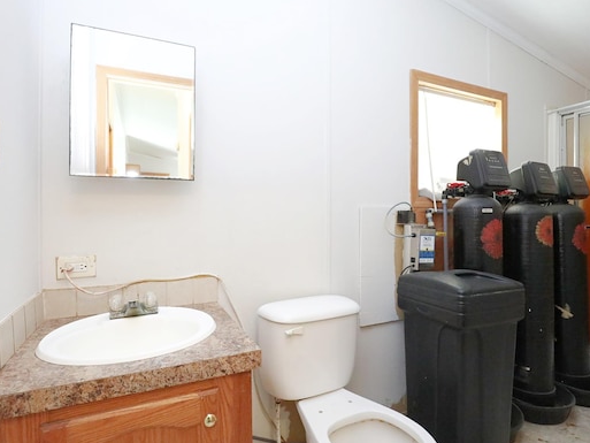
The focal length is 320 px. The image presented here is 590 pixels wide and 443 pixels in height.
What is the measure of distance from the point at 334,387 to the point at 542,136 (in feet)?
8.21

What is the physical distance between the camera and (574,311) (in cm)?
197

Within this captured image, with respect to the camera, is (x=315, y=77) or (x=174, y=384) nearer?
(x=174, y=384)

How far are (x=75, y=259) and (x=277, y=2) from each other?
1489 millimetres

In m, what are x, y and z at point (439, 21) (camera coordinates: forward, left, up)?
(2.04, -0.94, 1.29)

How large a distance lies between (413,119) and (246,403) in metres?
1.75

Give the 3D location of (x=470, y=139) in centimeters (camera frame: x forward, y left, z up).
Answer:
(230, -128, 59)

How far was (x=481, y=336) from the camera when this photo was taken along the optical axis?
129cm

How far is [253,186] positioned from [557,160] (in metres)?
2.50

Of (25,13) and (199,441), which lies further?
(25,13)

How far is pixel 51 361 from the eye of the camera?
849 mm

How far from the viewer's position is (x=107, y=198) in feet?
4.22

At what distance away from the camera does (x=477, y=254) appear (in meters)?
1.67

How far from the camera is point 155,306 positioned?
1.22 metres

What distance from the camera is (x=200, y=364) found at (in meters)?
0.85

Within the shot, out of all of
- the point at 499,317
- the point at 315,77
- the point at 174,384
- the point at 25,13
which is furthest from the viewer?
the point at 315,77

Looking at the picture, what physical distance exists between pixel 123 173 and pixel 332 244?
1.03m

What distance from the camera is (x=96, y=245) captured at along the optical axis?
127 cm

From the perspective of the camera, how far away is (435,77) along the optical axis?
6.61 ft

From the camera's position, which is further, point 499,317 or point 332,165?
point 332,165

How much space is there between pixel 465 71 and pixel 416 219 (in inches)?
42.9

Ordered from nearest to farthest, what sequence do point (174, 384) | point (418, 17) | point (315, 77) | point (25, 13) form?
point (174, 384) → point (25, 13) → point (315, 77) → point (418, 17)

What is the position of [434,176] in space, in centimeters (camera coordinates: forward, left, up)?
(213, -93, 30)
